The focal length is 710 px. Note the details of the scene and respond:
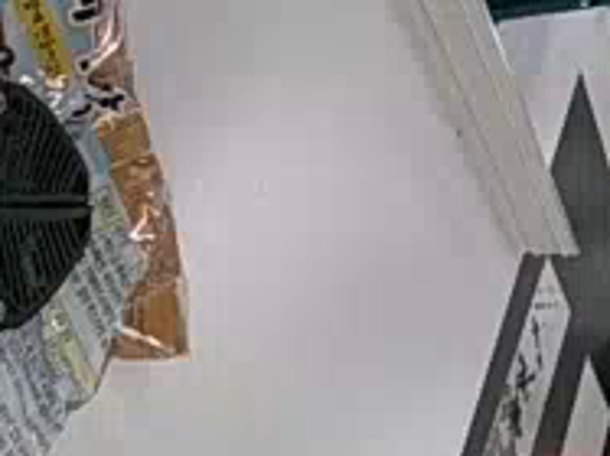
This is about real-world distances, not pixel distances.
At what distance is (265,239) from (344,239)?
2.35 inches

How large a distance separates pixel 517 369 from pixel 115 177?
2513 mm

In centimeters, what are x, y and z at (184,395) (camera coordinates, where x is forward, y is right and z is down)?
(27.9, -4.7, 6.6)

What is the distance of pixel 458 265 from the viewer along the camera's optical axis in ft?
1.511

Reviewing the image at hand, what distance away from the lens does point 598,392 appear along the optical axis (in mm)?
3385

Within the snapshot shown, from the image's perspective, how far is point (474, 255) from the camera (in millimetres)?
480

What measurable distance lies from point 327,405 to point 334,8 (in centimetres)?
19.7

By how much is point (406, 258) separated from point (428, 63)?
0.117 metres

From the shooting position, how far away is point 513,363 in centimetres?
253.1

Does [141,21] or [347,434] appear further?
[347,434]

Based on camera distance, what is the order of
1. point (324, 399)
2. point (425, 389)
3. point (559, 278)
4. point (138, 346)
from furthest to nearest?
1. point (559, 278)
2. point (425, 389)
3. point (324, 399)
4. point (138, 346)

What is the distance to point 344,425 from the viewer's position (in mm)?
364

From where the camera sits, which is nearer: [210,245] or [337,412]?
[210,245]

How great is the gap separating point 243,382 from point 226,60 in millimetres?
136

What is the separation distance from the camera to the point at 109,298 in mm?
237

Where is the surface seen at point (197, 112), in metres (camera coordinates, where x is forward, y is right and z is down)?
(0.278, -0.042, -0.046)

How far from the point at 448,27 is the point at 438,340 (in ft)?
0.624

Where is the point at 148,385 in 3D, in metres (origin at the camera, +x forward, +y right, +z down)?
(0.265, -0.058, 0.059)

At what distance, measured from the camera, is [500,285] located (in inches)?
20.26

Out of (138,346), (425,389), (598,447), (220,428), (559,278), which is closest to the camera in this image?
(138,346)

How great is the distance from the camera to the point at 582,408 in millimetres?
3173

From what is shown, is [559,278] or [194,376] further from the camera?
[559,278]

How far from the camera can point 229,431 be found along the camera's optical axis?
0.984 ft
